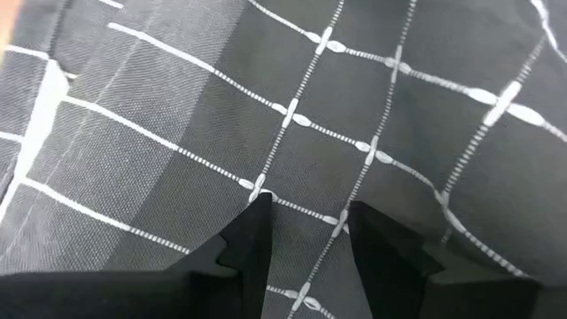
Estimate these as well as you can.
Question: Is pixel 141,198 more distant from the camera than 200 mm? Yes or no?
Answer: no

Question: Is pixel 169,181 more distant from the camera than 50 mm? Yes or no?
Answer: yes

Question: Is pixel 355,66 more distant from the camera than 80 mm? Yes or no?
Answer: yes

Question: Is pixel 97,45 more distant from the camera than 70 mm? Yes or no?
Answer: yes

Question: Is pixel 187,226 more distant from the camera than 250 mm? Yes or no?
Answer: no

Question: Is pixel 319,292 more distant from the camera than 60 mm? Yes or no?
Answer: yes

